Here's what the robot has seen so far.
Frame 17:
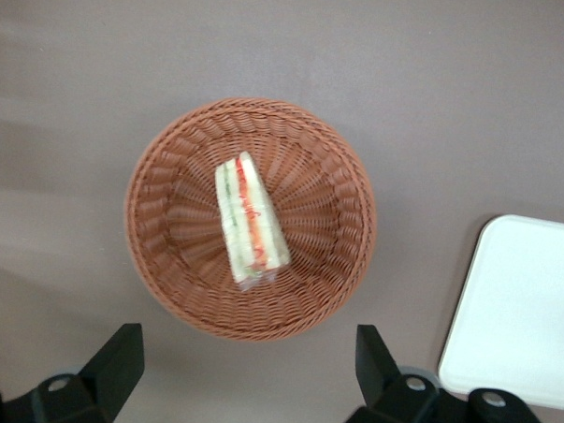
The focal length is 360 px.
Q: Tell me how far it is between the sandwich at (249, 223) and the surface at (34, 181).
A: Approx. 0.307 m
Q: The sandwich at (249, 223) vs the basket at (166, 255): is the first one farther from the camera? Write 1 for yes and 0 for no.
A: 0
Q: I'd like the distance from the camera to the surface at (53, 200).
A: Approx. 0.473 m
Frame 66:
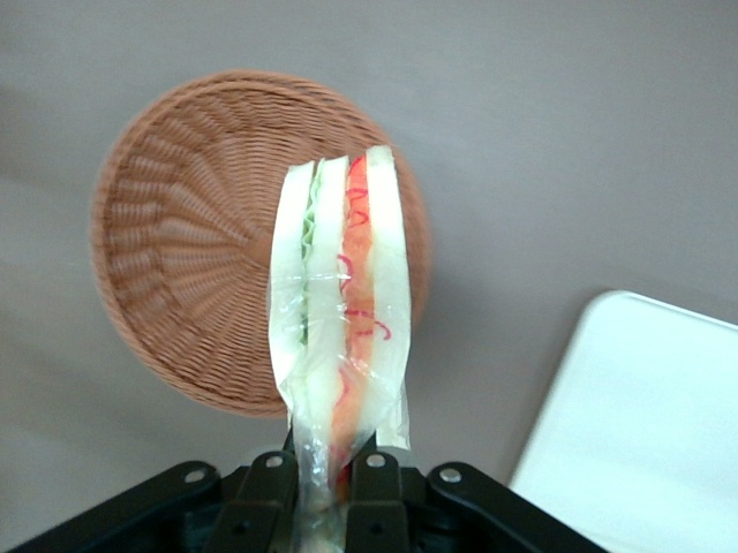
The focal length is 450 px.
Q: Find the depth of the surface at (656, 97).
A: Approx. 0.375 m
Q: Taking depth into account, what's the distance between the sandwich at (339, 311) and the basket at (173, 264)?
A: Approx. 0.342 m
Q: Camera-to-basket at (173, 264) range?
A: Approx. 0.426 m
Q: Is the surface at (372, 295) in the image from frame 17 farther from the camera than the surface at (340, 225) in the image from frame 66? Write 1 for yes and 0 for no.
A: 1
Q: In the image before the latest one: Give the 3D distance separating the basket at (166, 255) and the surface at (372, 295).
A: Approx. 0.282 m
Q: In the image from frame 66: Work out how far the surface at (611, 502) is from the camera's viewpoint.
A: Approx. 0.448 m
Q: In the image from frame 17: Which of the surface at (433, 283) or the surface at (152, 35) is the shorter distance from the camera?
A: The surface at (152, 35)
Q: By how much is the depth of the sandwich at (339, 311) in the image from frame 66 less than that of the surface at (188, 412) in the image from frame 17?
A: 0.407 m
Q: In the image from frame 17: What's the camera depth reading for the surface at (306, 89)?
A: Approx. 0.441 m
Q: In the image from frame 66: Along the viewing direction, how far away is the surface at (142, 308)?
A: Approx. 0.412 m
